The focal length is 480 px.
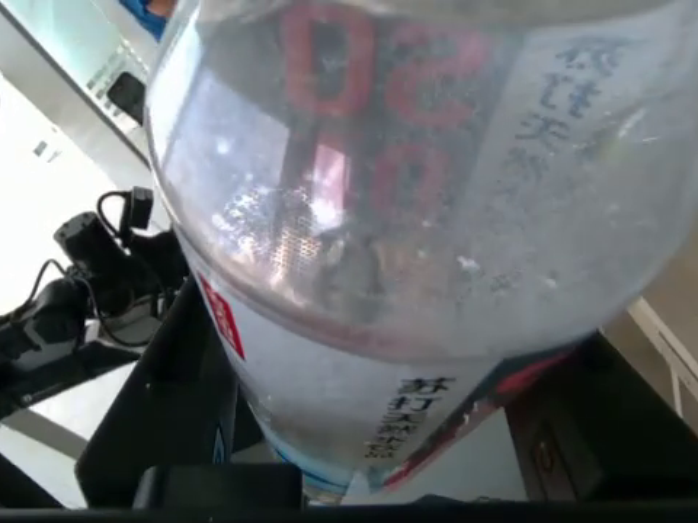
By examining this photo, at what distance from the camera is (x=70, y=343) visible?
56.6 centimetres

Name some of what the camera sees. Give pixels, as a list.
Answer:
- bottle [435,218]

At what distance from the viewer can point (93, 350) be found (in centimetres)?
57.8

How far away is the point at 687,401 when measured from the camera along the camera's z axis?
660mm

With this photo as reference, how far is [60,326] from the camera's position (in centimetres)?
55.3

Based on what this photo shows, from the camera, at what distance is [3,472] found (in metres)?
0.27

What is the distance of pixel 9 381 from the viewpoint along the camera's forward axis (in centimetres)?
56.7

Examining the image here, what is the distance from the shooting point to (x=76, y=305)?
553 mm
